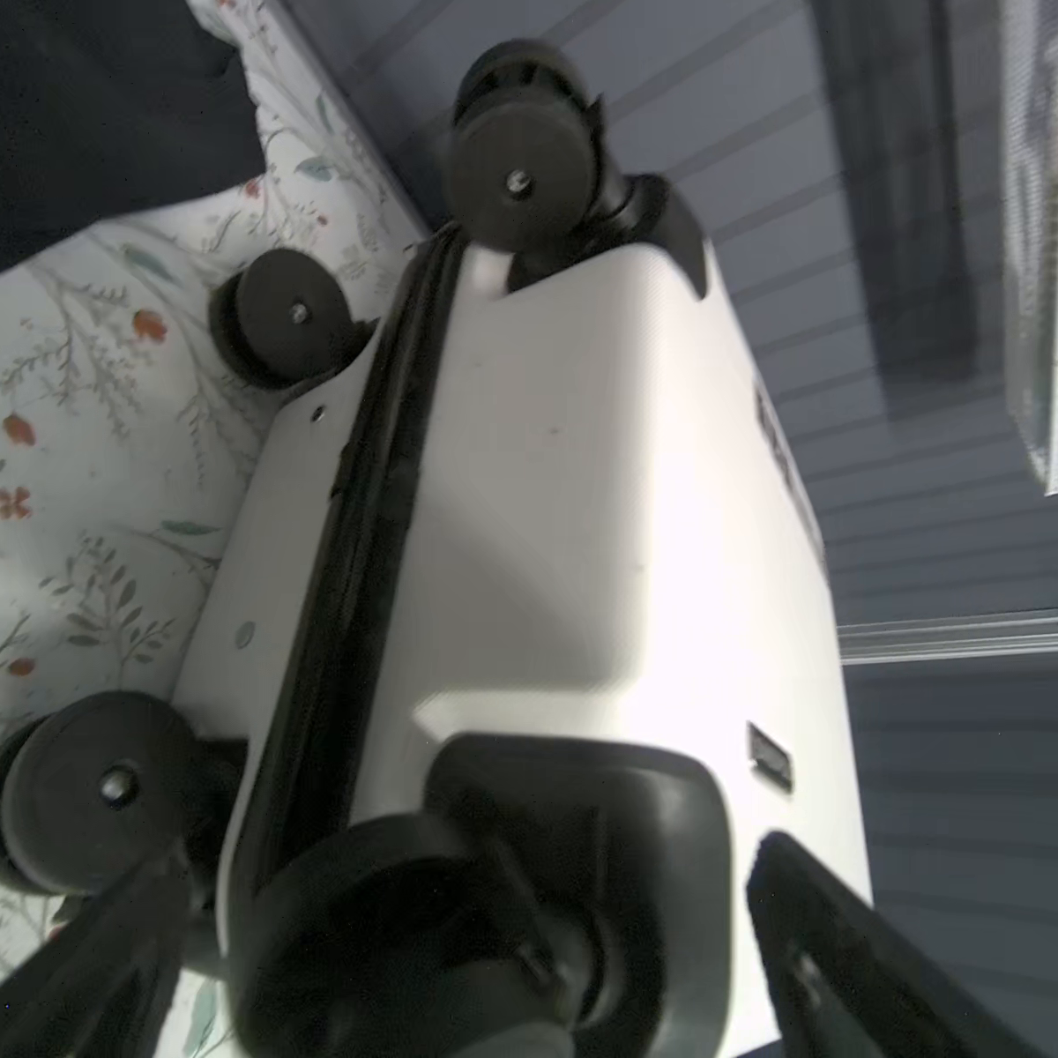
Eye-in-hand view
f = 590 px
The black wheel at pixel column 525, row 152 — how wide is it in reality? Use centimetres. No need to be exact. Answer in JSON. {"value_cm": 6}
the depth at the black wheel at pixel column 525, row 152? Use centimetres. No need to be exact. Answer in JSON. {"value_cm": 22}
